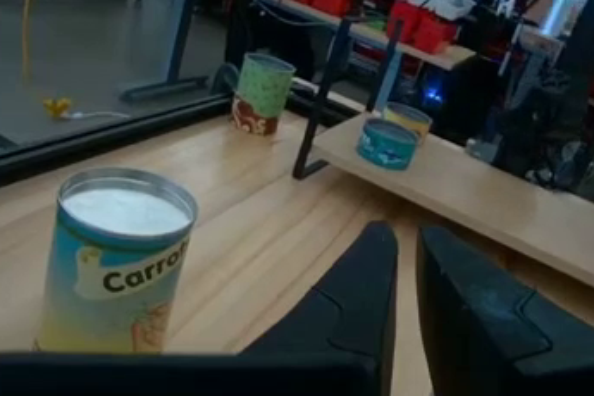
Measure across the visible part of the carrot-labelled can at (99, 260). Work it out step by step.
Real size ≈ 6.2 cm
Opposite edges: (48, 253), (179, 272)
Size in pixels = √((179 − 48)² + (272 − 253)²) = 132 px
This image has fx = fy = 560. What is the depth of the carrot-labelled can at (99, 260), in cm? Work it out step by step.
Depth = focal length × real size / size in pixels = 560 × 6.2 / 132 = 26.3 cm
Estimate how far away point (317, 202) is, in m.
0.575
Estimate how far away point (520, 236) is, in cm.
55.3
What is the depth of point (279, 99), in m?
0.696
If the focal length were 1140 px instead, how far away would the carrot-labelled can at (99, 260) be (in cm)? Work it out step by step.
Depth = focal length × real size / size in pixels = 1140 × 6.2 / 132 = 53.5 cm
